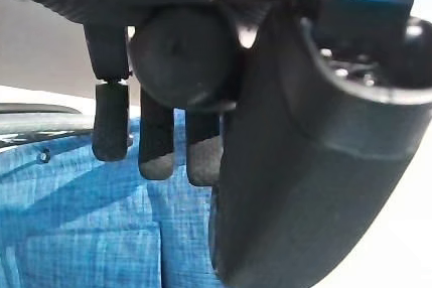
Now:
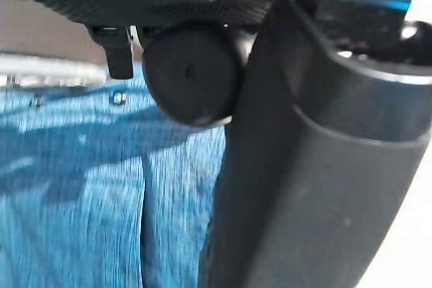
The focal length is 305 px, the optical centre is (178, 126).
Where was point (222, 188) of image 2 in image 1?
on the gripper
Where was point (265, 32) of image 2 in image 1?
on the gripper
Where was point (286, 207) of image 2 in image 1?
on the gripper
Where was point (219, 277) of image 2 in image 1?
on the gripper
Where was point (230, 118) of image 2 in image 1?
on the gripper
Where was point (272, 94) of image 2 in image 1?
on the gripper
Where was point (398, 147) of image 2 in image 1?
on the gripper
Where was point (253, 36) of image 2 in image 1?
on the gripper
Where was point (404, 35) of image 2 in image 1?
on the gripper
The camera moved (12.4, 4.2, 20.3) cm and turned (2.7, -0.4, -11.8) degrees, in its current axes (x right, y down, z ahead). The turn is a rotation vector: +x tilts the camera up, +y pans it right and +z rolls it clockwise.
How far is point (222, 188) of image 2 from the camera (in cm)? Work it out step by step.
Same point in image 1: it moves with the camera, so can't triangulate
Depth: about 7.8 cm
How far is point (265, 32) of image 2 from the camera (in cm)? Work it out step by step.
Same point in image 1: it moves with the camera, so can't triangulate
Depth: about 6.3 cm
